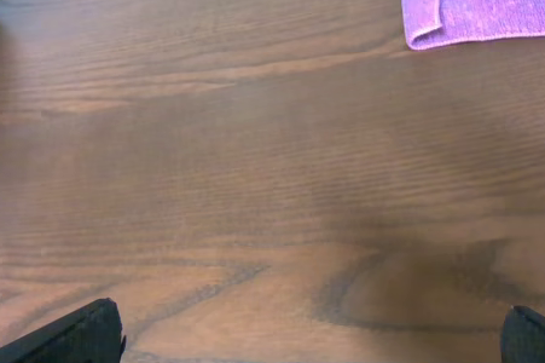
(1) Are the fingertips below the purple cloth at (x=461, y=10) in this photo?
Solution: yep
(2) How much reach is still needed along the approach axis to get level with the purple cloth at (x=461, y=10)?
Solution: 12.3 in
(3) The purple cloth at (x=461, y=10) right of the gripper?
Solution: yep
